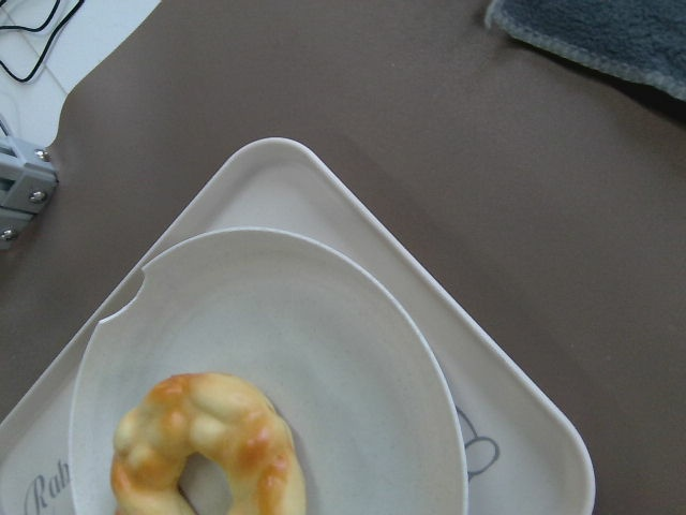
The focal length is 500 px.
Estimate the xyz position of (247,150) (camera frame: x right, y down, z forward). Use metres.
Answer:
(-0.050, -0.054, 0.255)

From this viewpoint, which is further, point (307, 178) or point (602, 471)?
point (307, 178)

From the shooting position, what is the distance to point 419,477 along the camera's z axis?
203mm

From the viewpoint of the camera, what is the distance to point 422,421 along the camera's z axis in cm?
20.3

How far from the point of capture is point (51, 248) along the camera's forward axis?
311mm

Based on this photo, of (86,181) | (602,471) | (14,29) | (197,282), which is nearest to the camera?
(602,471)

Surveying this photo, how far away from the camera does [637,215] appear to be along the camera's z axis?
0.635 ft

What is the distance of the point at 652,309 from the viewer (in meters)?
0.188

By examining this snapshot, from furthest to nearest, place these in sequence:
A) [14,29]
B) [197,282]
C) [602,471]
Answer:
[14,29], [197,282], [602,471]

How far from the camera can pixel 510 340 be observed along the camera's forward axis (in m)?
0.206

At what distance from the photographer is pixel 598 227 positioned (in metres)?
0.198

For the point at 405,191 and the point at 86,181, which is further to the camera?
the point at 86,181

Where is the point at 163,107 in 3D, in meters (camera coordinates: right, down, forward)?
(-0.106, -0.086, 0.289)

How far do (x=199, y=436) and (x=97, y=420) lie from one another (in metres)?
0.080

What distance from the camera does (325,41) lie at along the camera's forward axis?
0.254 m

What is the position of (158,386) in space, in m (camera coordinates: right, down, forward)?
(-0.086, 0.060, 0.228)

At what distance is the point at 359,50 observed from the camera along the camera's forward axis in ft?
0.807

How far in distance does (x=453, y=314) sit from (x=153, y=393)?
140mm

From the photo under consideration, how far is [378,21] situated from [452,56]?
0.142 ft

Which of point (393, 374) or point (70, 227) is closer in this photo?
point (393, 374)

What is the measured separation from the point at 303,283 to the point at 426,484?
0.325ft

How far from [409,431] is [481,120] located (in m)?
0.138
